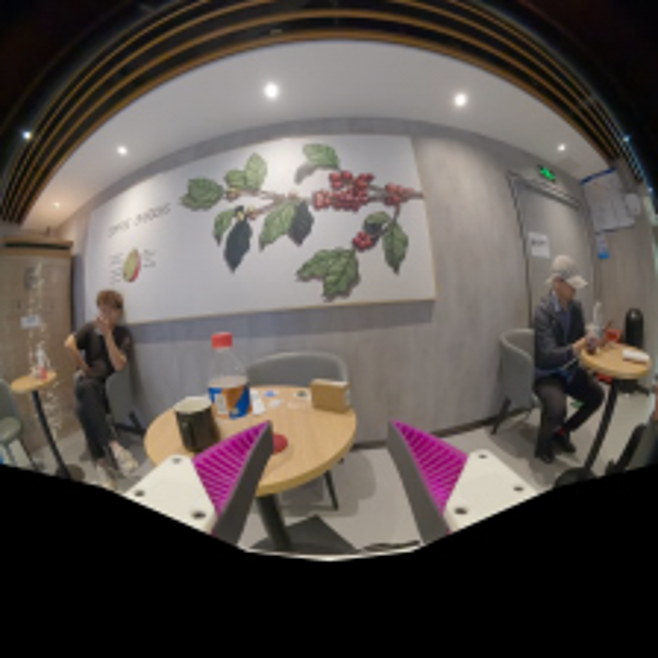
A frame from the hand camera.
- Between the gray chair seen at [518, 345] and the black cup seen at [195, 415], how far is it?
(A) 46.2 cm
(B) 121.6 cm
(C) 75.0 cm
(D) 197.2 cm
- D
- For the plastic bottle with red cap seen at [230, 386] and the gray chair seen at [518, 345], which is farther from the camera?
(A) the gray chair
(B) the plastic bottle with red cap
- A
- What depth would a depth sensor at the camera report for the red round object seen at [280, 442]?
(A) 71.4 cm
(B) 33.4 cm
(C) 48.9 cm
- C
